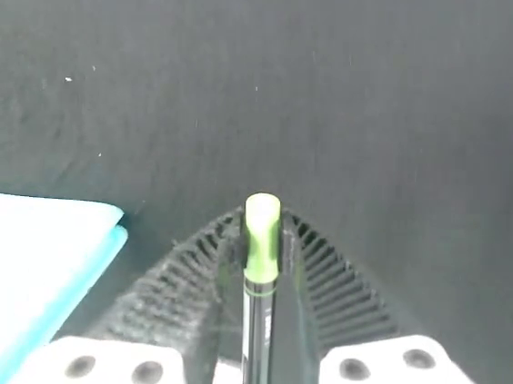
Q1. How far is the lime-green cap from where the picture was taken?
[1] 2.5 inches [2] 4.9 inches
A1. [2] 4.9 inches

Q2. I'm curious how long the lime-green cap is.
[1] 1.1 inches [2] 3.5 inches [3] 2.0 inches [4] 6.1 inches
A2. [1] 1.1 inches

